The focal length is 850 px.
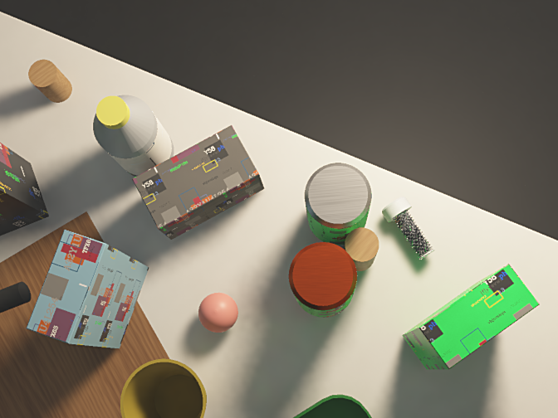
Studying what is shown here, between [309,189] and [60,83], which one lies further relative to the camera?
[60,83]

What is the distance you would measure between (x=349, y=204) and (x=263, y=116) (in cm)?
106.0

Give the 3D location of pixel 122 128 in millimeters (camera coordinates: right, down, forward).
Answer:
(-154, -79, 834)

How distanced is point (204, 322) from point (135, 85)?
0.962 feet

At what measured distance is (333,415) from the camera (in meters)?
0.903

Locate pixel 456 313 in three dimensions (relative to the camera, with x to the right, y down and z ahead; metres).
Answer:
(0.155, 0.091, 0.743)

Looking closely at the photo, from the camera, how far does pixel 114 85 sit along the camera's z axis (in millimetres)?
991

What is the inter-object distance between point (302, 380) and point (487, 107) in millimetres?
1090

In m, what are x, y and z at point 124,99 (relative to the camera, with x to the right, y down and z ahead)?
(-0.156, -0.111, 0.853)

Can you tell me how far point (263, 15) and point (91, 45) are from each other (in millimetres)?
393

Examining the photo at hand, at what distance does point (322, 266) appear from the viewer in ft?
2.671

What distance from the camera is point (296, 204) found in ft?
3.122

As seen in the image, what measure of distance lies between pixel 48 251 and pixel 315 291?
331mm

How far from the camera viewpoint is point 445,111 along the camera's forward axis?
1838 millimetres

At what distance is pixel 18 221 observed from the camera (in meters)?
0.941

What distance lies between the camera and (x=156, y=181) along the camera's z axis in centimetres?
88.9

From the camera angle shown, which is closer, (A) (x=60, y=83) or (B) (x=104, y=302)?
(B) (x=104, y=302)

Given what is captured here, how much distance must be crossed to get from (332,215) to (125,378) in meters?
0.301

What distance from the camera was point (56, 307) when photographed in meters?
0.758

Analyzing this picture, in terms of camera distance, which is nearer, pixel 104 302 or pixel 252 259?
pixel 104 302

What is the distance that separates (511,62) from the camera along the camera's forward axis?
184.9 cm
